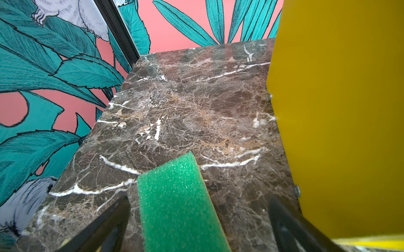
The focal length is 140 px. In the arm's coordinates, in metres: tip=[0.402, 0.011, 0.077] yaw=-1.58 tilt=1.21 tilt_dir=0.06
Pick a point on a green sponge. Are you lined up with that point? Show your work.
Green sponge: pixel (174, 207)
Spot straight below the gripper: (205, 217)
Offset right in the image ≈ -0.029 m
Offset up in the image ≈ 0.009 m
Image right, in the arm's axes = (cos(yaw), sin(yaw)) = (cos(-1.58), sin(-1.58)) = (-0.009, -1.000)
Image up, in the arm's axes = (-sin(yaw), cos(yaw)) = (1.000, -0.009)
Move = offset right × image right + offset up × image up = -0.029 × (-0.009, -1.000) + 0.009 × (1.000, -0.009) = (0.009, 0.029) m
Goal = tip + move = (0.402, 0.011) + (0.009, 0.029) = (0.411, 0.040) m
Distance to move = √(0.009² + 0.029²) = 0.030 m
Lined up (within 0.02 m)? 0.030 ≥ 0.02, so no
